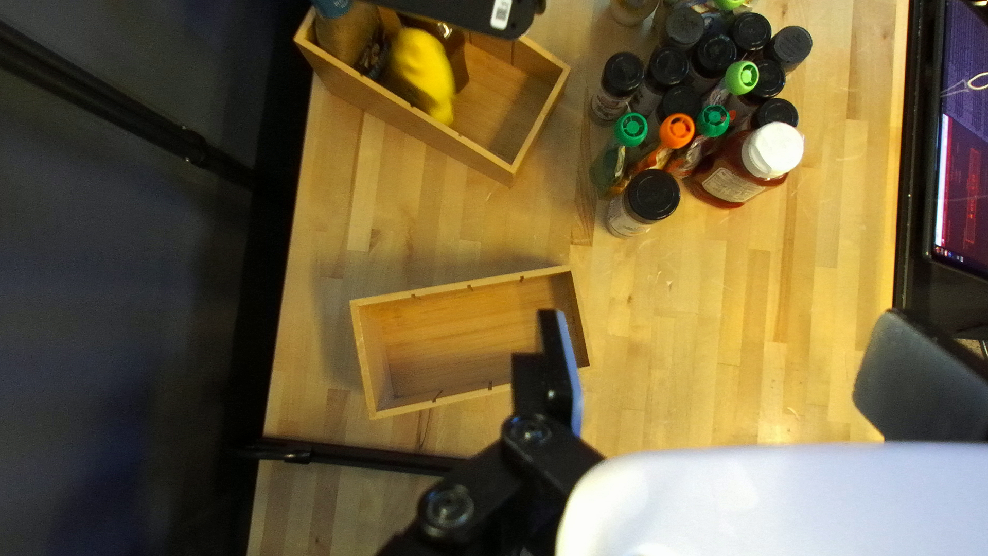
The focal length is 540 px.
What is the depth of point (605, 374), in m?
0.674
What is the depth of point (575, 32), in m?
0.706
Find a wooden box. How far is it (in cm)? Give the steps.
Pixel: (440, 334)
Opposite edges: (359, 360), (582, 322)
Size in the image = sqrt((582 - 359)^2 + (360 - 322)^2) = 226 px
Physical size: about 26.4 cm
Distance from the camera = focal length * physical size / size in the image = 540 * 26.4 / 226 = 63.1 cm
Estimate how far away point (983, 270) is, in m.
0.727
